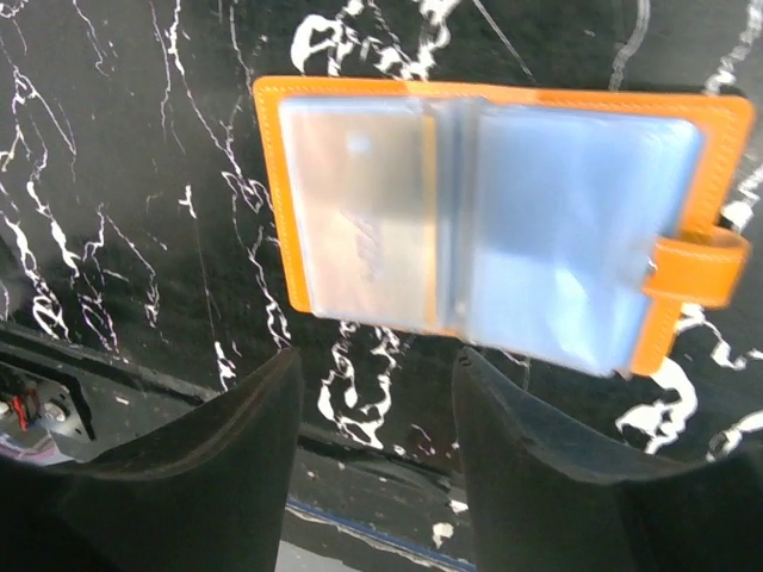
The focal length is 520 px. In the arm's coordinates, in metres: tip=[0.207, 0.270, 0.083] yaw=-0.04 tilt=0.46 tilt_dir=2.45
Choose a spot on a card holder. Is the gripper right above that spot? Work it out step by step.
Card holder: pixel (488, 207)
Spot straight below the gripper: (433, 256)
Gap right in the image ≈ 0.018 m
Gap up in the image ≈ 0.023 m
Image right, in the arm's axes = (cos(yaw), sin(yaw)) = (cos(-0.04), sin(-0.04)) = (0.999, -0.040)
Image up, in the arm's axes = (-sin(yaw), cos(yaw)) = (0.040, 0.999)
Move = gap right × image right + gap up × image up = 0.018 × (0.999, -0.040) + 0.023 × (0.040, 0.999) = (0.019, 0.022) m
Goal = tip + move = (0.207, 0.270) + (0.019, 0.022) = (0.226, 0.292) m
Distance to move = √(0.019² + 0.022²) = 0.029 m
Lined up (within 0.02 m)? 0.029 ≥ 0.02, so no
